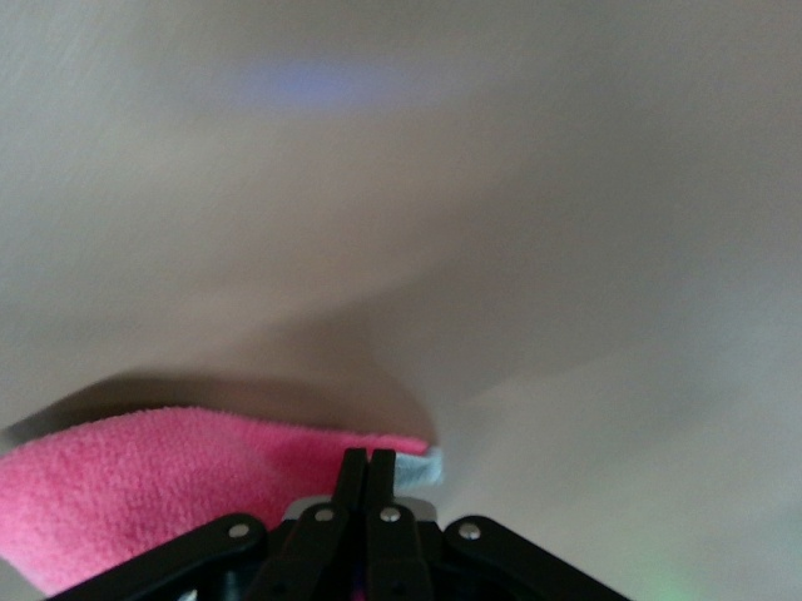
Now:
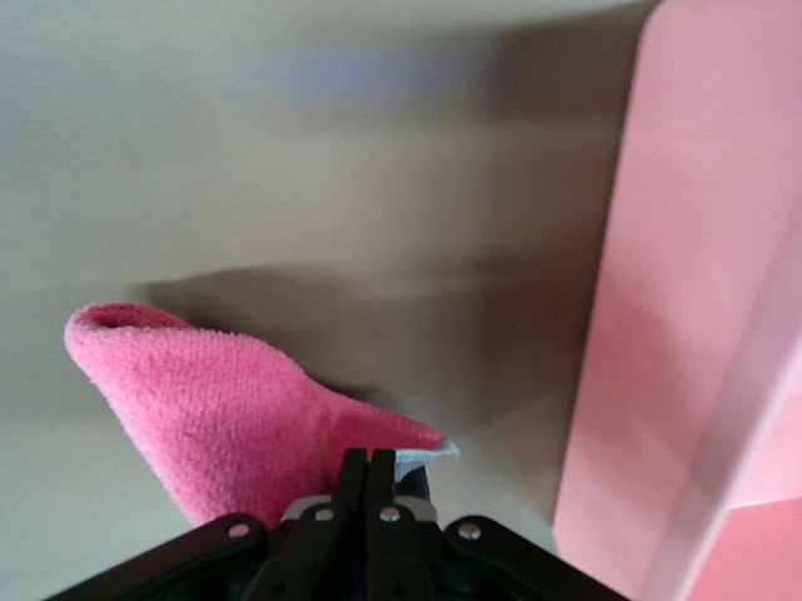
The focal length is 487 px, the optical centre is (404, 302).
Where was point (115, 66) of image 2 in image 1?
out of view
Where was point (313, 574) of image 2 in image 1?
on the gripper
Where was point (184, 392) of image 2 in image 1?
moved
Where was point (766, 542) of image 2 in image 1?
out of view
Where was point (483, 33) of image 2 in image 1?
out of view
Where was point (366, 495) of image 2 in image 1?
on the gripper
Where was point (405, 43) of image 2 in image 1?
out of view
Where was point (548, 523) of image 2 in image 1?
out of view
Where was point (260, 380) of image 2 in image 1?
moved
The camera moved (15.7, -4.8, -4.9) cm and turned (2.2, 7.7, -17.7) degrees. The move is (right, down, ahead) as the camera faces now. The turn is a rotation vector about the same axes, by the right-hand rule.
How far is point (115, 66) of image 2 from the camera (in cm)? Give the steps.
Match in image 1: out of view, so can't triangulate
Depth by eye ≈ 14.8 cm
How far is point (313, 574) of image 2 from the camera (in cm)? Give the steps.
Match in image 1: it moves with the camera, so can't triangulate
Depth by eye ≈ 9.0 cm
